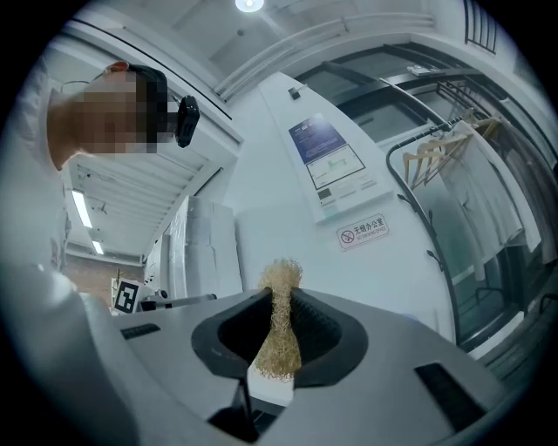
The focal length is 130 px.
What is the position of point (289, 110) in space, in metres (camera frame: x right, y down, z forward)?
(0.085, -1.145, 1.090)

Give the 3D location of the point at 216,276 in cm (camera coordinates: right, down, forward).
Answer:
(-36.0, 30.2, 66.7)

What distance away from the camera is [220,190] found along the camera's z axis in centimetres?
132.8

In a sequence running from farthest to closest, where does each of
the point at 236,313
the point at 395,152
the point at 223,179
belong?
the point at 223,179
the point at 395,152
the point at 236,313

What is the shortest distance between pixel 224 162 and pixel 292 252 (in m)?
1.24

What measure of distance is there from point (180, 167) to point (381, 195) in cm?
212.1

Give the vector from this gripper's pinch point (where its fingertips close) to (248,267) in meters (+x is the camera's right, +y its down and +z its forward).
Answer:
(-0.219, 0.259, 0.764)

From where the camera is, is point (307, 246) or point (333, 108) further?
point (333, 108)

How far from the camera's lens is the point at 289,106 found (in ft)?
3.65

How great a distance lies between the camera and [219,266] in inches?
27.98

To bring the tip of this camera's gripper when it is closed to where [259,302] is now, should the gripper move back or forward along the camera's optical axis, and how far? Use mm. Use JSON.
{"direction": "back", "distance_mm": 21}

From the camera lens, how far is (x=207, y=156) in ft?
3.95

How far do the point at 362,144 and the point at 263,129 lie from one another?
1051mm

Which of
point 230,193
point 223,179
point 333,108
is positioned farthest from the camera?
point 223,179

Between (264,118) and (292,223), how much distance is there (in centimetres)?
138.7

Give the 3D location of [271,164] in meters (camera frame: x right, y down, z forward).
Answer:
(-0.074, -0.483, 1.022)

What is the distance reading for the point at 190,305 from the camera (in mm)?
167

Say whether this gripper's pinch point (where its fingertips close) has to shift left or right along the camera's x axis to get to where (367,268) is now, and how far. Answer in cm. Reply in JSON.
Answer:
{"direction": "right", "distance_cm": 41.3}

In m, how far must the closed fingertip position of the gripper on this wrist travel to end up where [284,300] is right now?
0.02

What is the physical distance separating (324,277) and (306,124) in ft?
3.65

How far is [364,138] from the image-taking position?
643mm

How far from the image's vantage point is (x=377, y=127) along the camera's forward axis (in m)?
1.00

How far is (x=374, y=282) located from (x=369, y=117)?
168.0 cm

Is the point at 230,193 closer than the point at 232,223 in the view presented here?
No

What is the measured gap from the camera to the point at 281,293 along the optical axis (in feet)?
0.33

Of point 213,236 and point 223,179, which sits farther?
point 223,179

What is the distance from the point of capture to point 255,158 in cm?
115.3
